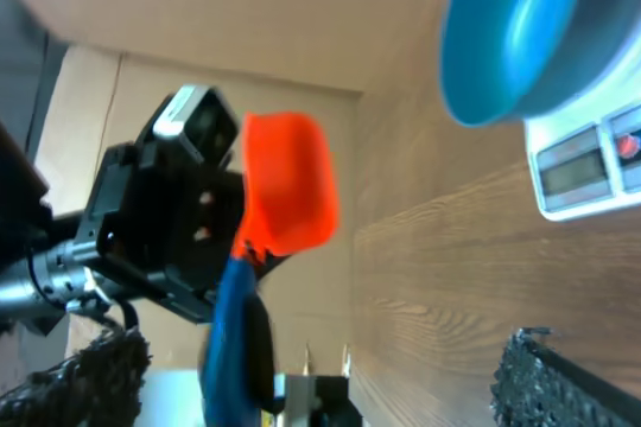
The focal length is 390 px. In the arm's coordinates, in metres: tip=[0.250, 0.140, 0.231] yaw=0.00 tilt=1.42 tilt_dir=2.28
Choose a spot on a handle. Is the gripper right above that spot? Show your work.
Handle: pixel (236, 345)
Spot straight below the gripper: right of the image
Error right in the image ≈ 0.011 m (measured parallel to the ground, though from here the point appears left of the landing spot)
Error up in the image ≈ 0.000 m
Image right, in the arm's axes = (cos(yaw), sin(yaw)) = (cos(0.00), sin(0.00)) = (1.000, 0.000)
Image up, in the arm's axes = (-sin(yaw), cos(yaw)) = (0.000, 1.000)
Move = error right · image right + error up · image up = 0.011 · (1.000, 0.000) + 0.000 · (0.000, 1.000) = (0.011, 0.000) m
Target = tip + move = (0.250, 0.140) + (0.011, 0.000) = (0.261, 0.140) m
Distance to move = √(0.011² + 0.000²) = 0.011 m
Lined up (within 0.02 m)? 0.011 < 0.02, so yes
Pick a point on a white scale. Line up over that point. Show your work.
White scale: pixel (615, 155)
Spot straight below the gripper: right of the image
Error right in the image ≈ -0.079 m
Error up in the image ≈ 0.140 m
Image right, in the arm's axes = (cos(yaw), sin(yaw)) = (cos(0.00), sin(0.00)) = (1.000, 0.000)
Image up, in the arm's axes = (-sin(yaw), cos(yaw)) = (0.000, 1.000)
Move = error right · image right + error up · image up = -0.079 · (1.000, 0.000) + 0.140 · (0.000, 1.000) = (-0.079, 0.140) m
Target = tip + move = (0.250, 0.140) + (-0.079, 0.140) = (0.171, 0.280) m
Distance to move = √((-0.079)² + 0.140²) = 0.161 m
Lined up before the move (within 0.02 m)? 0.161 ≥ 0.02, so no
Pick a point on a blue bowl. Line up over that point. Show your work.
Blue bowl: pixel (520, 53)
Spot straight below the gripper: right of the image
Error right in the image ≈ -0.113 m
Error up in the image ≈ 0.264 m
Image right, in the arm's axes = (cos(yaw), sin(yaw)) = (cos(0.00), sin(0.00)) = (1.000, 0.000)
Image up, in the arm's axes = (-sin(yaw), cos(yaw)) = (0.000, 1.000)
Move = error right · image right + error up · image up = -0.113 · (1.000, 0.000) + 0.264 · (0.000, 1.000) = (-0.113, 0.264) m
Target = tip + move = (0.250, 0.140) + (-0.113, 0.264) = (0.137, 0.404) m
Distance to move = √((-0.113)² + 0.264²) = 0.287 m
Lined up before the move (within 0.02 m)? 0.287 ≥ 0.02, so no
